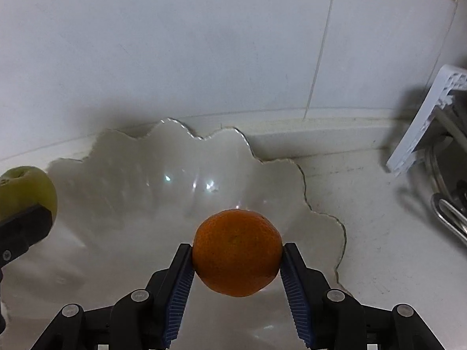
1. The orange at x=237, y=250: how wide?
4 cm
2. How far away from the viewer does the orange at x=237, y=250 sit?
10 cm
